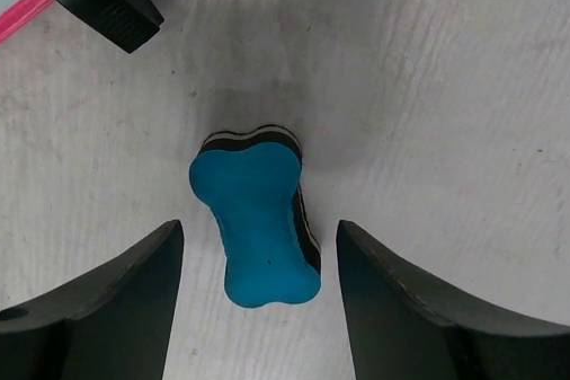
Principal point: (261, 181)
Prompt: From the gripper's fingertips, what is the position of the black clip, in centimetres? Axes: x right, y down, z forward.
Response: (-4.1, -6.6, -3.2)

Prompt: Taking the point where the gripper's fingers meet when closed as the origin, give the x, y, z location of the blue bone-shaped eraser in centimetres along the camera axes, x right, y down, z forward.
Response: (-0.2, -1.2, 0.7)

